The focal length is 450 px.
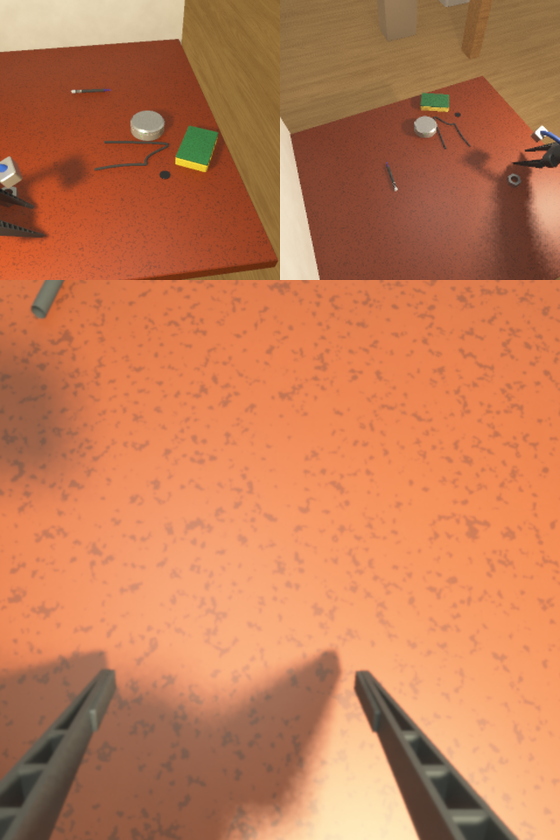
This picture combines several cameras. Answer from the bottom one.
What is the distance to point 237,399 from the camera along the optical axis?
0.182 m

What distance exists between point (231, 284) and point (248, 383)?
55mm

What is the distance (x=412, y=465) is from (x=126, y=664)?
12.8cm

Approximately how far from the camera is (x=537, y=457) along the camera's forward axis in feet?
0.614

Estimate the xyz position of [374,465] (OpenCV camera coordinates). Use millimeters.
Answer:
(36, -36, 178)

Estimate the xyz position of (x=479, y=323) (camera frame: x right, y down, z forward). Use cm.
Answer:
(8.7, -10.4, 20.9)

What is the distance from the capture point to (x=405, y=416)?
0.615 feet

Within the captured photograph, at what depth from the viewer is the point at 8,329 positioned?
0.182 meters

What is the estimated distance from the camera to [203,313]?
195mm

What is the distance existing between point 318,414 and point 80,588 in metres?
0.113

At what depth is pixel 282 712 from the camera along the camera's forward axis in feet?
0.470

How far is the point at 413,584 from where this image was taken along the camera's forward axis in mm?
163

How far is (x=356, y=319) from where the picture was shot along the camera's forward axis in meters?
0.202

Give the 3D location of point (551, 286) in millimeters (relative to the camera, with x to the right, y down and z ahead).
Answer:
(123, -125, 221)

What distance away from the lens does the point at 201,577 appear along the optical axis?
6.11 inches
